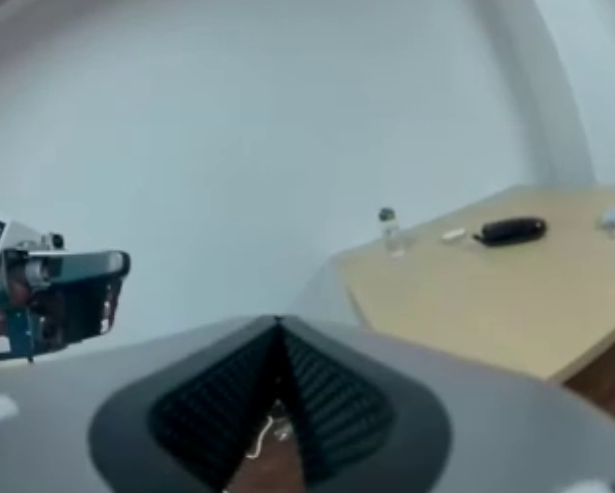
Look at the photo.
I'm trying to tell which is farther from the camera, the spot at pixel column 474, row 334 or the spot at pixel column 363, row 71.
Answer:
The spot at pixel column 363, row 71, it's more distant.
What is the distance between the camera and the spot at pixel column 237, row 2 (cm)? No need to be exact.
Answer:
98cm from the camera.
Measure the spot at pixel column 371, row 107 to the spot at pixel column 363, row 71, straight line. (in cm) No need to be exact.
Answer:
About 16cm, straight-line.
